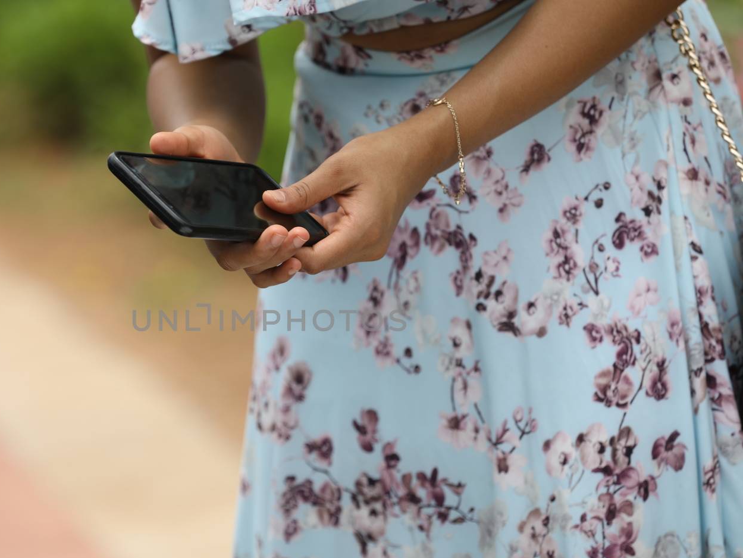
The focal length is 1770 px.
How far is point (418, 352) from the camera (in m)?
1.257
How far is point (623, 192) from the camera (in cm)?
117.5
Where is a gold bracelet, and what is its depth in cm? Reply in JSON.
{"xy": [460, 154], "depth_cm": 114.8}
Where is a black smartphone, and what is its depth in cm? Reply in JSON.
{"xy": [207, 196], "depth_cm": 109.2}
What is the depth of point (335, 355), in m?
1.290
